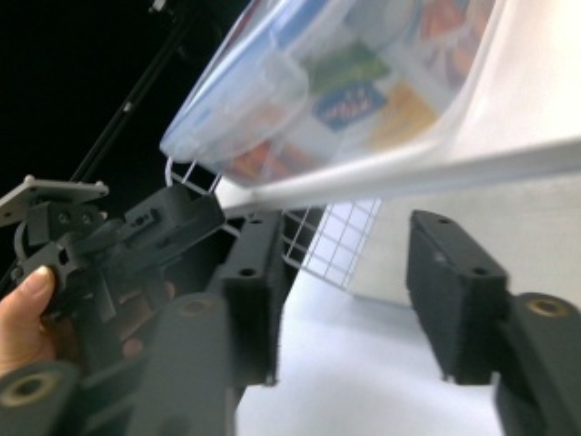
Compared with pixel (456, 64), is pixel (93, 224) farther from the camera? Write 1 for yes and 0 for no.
1
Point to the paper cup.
not in the image
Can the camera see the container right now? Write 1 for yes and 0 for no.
1
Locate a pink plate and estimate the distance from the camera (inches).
not in view
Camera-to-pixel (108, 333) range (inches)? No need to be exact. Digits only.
10
